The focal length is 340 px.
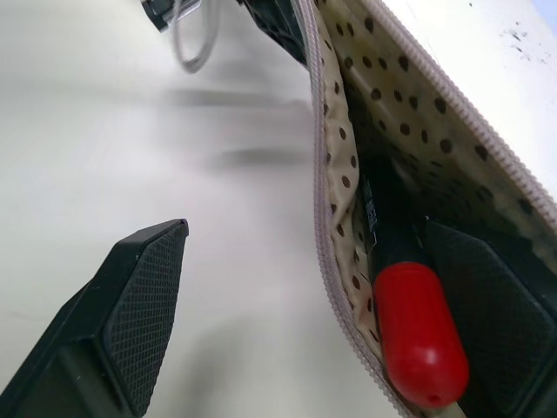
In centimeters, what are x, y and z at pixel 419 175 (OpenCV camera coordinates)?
(4.3, -1.0, 10.2)

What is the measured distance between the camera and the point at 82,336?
5.5 cm

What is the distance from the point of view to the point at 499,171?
0.07m

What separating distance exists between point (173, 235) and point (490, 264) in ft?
0.24

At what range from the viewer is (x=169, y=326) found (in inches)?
3.36

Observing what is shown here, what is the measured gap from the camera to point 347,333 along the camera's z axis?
0.297ft

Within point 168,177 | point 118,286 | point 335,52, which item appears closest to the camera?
point 118,286

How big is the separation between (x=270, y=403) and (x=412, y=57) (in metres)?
0.12

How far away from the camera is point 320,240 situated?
9.2cm

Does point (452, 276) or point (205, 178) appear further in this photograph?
point (205, 178)

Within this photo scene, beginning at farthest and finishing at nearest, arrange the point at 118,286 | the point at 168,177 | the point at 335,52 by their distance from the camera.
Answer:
the point at 168,177 > the point at 335,52 > the point at 118,286

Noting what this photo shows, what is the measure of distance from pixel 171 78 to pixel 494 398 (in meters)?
0.19

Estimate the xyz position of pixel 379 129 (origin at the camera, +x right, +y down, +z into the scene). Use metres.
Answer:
(0.032, -0.024, 0.103)

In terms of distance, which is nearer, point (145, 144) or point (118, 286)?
point (118, 286)

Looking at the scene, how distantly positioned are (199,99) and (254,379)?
14.4 centimetres

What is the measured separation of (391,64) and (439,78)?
0.045 ft

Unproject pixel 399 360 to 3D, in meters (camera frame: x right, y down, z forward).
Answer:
(0.027, 0.032, 0.072)

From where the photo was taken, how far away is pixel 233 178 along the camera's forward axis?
0.576 feet

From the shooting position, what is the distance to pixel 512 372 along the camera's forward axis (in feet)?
0.21

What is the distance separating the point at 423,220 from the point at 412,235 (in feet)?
0.04

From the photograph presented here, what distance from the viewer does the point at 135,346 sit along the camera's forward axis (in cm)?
6.6

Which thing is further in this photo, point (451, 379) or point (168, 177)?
point (168, 177)

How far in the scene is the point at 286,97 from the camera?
0.702 feet
